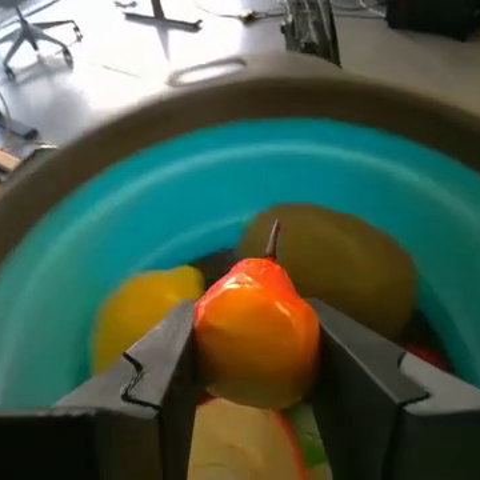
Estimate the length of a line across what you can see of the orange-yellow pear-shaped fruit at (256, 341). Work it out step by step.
Real size ~ 3.1 cm
Edge pixels: (256, 259), (256, 406)
Size in the image = 406 - 259 = 147 px
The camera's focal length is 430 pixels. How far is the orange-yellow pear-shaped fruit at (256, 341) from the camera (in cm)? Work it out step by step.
Depth = focal length * real size / size in the image = 430 * 3.1 / 147 = 9.1 cm
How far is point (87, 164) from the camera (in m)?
0.17
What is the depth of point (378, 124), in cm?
15.9
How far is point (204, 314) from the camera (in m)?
0.09
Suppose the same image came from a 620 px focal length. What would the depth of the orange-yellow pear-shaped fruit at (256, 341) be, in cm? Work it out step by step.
Depth = focal length * real size / size in the image = 620 * 3.1 / 147 = 13.1 cm
